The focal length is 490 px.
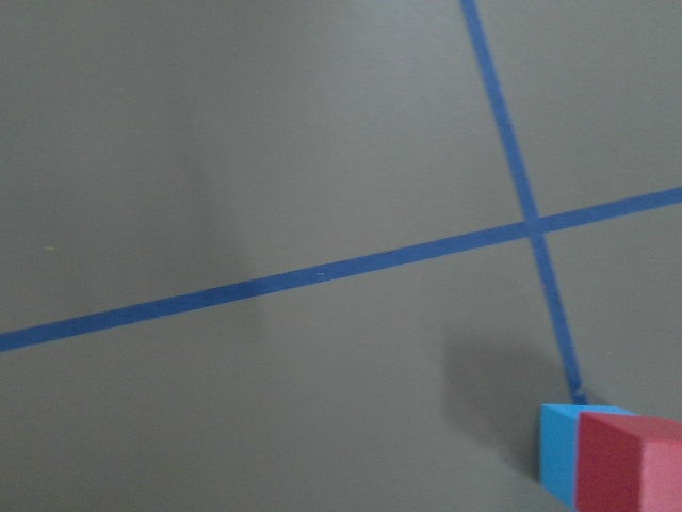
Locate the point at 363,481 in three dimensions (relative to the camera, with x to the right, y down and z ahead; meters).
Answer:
(0.014, 0.132, 0.293)

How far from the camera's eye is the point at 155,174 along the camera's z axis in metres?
0.294

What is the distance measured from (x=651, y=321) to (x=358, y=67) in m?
0.244

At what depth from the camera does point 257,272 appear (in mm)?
296

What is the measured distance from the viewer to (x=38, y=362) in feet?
0.925

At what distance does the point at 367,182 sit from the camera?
0.997 ft

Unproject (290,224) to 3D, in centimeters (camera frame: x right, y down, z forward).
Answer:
(-3.1, -2.0, 29.9)

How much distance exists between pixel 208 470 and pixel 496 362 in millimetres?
183

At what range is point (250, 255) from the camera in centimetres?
29.6

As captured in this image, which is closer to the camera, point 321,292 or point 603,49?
point 321,292

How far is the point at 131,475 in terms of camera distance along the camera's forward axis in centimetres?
28.4

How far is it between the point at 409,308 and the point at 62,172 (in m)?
0.222

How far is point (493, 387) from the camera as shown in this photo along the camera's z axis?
0.303 m

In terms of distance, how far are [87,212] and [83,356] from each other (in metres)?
0.084

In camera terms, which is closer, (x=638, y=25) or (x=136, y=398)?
(x=136, y=398)

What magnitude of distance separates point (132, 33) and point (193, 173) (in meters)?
0.093

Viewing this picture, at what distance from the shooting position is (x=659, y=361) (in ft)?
1.021

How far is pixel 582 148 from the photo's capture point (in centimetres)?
31.6

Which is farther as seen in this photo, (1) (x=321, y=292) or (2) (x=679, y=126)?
(2) (x=679, y=126)

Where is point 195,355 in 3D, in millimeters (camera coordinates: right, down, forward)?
(-85, 57, 290)
